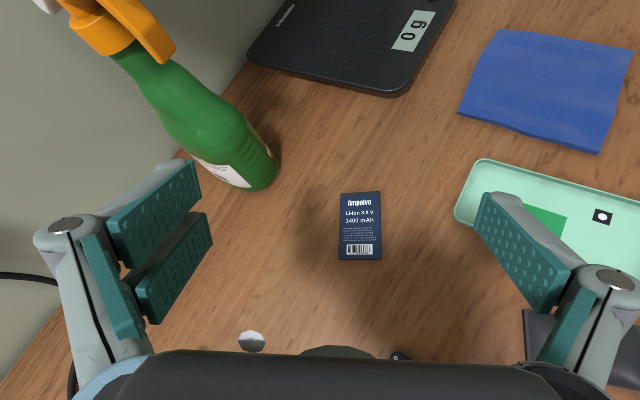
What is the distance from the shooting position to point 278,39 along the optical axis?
1.238 feet

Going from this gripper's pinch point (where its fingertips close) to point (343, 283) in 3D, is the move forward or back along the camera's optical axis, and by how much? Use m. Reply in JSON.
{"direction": "forward", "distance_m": 0.114}

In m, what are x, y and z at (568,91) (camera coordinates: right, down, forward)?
(0.215, -0.094, 0.258)

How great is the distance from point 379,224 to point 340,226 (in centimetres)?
3.4

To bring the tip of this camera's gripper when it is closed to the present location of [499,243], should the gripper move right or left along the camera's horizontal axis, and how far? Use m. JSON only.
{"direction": "right", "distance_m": 0.059}

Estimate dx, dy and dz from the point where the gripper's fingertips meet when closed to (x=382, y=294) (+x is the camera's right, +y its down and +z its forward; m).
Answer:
(0.041, 0.071, 0.102)

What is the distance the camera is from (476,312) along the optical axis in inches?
8.37

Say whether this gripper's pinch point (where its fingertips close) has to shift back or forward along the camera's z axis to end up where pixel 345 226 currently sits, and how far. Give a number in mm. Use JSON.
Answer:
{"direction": "forward", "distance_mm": 130}

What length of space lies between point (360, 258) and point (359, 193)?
6.0 centimetres

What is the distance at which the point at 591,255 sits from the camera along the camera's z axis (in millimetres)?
207

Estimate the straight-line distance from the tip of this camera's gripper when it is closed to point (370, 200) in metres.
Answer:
0.139

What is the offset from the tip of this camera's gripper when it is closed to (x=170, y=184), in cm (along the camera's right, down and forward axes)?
(-6.2, -0.9, -2.4)

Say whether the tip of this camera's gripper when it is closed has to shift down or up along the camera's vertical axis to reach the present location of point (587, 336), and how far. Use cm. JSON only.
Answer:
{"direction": "down", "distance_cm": 2.7}

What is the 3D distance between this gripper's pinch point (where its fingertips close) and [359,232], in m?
0.129

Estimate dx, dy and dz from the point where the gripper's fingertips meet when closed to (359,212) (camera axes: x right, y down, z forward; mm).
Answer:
(27, 8, 132)

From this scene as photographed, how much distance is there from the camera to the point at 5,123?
0.777 ft

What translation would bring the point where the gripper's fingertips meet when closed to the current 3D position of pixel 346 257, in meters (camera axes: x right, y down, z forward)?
(0.014, 0.045, 0.118)

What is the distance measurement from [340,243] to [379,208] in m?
0.046

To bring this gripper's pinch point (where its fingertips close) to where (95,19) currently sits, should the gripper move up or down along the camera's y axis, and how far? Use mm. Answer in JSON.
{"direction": "up", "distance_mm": 101}

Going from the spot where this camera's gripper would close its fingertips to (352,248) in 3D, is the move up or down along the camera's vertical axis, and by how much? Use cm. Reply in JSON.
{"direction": "down", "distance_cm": 3.8}
